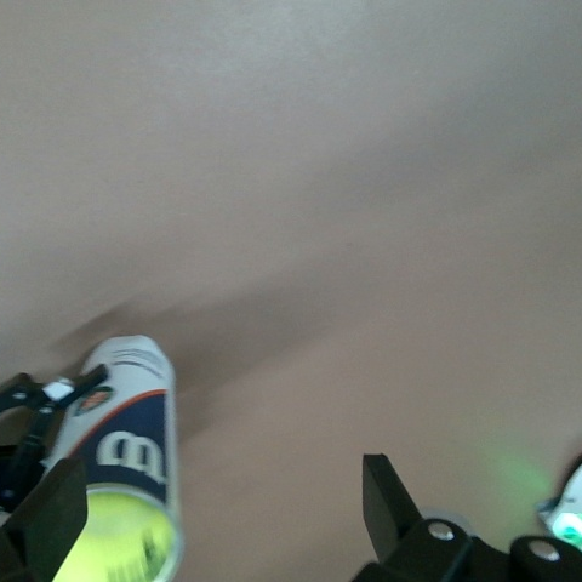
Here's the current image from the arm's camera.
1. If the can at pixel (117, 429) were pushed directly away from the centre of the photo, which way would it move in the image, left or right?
left
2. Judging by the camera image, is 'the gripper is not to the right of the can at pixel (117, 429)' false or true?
false
